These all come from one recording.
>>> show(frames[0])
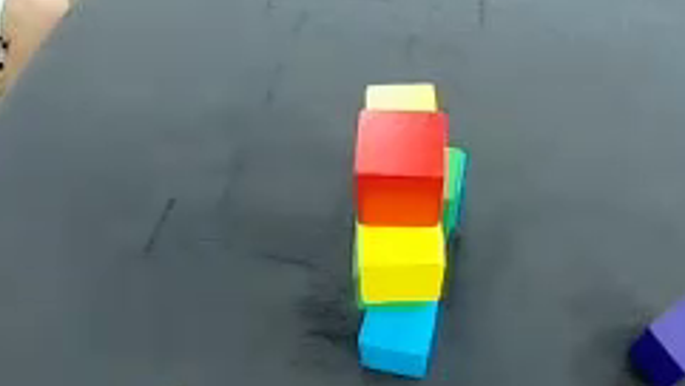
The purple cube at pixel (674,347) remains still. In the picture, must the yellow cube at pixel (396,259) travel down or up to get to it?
Down.
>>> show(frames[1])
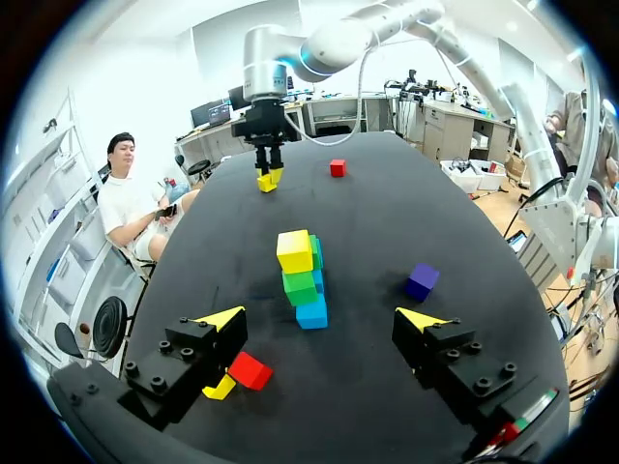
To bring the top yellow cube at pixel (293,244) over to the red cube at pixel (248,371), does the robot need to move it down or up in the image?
Down.
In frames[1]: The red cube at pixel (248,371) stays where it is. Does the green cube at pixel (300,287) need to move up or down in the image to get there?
Down.
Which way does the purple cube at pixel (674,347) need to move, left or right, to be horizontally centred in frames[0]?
Left.
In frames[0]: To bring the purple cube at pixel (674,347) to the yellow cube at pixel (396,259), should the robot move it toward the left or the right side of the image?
Left.
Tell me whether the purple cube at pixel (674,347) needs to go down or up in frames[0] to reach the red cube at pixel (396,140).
Up.
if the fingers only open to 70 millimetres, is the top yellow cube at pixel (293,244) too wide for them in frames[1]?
No.
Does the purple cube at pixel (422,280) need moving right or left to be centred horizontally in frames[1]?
Left.
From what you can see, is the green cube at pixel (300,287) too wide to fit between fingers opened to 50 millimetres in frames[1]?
No.
